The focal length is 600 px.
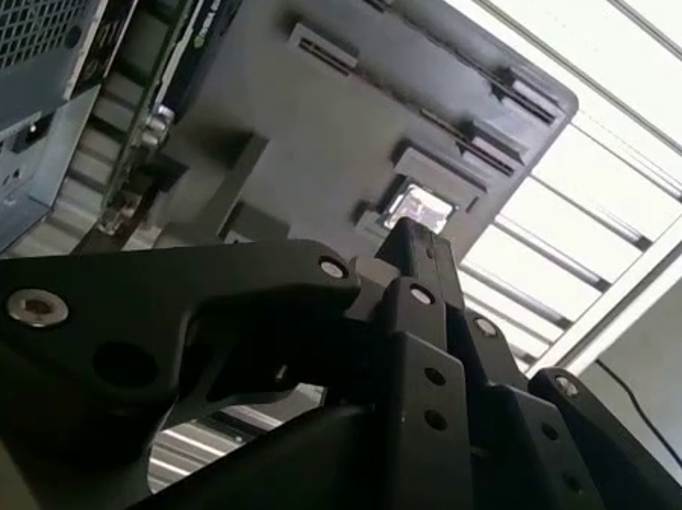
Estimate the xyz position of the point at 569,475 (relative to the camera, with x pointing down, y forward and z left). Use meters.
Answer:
(0.031, 0.079, -0.032)

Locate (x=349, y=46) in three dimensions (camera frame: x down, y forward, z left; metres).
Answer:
(-0.112, 0.325, -0.005)

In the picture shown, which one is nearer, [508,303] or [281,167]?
[281,167]

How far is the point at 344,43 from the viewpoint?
32.4 cm

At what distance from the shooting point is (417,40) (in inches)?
12.62

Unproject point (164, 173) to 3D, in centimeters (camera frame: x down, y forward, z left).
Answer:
(-4.8, 36.2, 10.2)

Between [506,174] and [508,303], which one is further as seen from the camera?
[508,303]

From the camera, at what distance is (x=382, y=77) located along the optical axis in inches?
13.10

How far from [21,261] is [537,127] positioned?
1.008ft

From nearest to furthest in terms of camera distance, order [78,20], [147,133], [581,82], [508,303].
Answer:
[78,20]
[147,133]
[581,82]
[508,303]

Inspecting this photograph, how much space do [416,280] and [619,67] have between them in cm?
27.4

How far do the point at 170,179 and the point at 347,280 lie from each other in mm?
274

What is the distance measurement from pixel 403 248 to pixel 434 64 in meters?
0.213

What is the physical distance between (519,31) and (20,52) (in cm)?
23.7

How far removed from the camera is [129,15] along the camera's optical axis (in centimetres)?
32.4

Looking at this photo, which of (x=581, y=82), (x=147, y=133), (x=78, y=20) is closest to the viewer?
(x=78, y=20)

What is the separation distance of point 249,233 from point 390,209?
0.085 meters

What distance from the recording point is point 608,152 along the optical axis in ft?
1.151

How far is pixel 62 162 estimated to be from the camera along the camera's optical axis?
37.6 centimetres

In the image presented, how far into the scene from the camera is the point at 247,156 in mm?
331

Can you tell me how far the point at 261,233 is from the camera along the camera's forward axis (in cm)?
36.2

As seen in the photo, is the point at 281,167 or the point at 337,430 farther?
the point at 281,167

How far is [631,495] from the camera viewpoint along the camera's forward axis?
90mm
